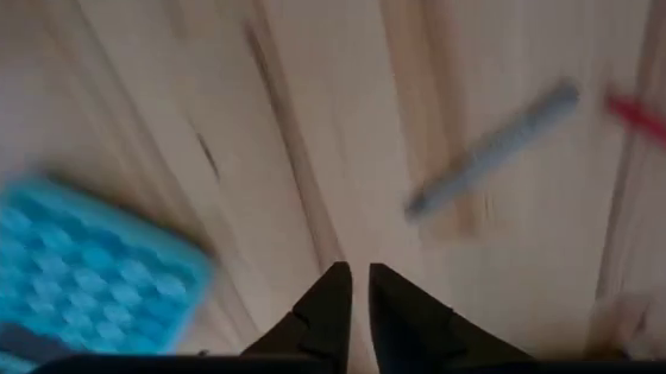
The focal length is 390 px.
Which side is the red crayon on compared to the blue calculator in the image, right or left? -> Right.
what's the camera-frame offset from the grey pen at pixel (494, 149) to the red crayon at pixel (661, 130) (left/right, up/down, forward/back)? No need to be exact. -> Right 3 inches, then up 0 inches, then back 0 inches.
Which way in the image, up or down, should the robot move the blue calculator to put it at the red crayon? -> Up.
